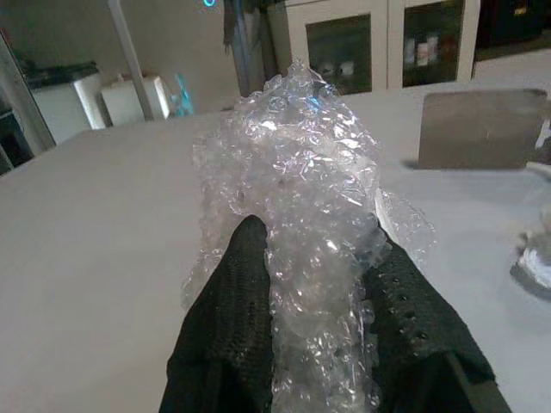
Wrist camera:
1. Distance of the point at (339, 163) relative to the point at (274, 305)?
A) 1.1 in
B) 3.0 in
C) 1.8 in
C)
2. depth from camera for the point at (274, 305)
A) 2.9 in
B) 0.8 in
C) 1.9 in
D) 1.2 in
A)
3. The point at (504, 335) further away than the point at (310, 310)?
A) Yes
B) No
A)
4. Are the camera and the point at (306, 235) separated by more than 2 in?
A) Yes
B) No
A)
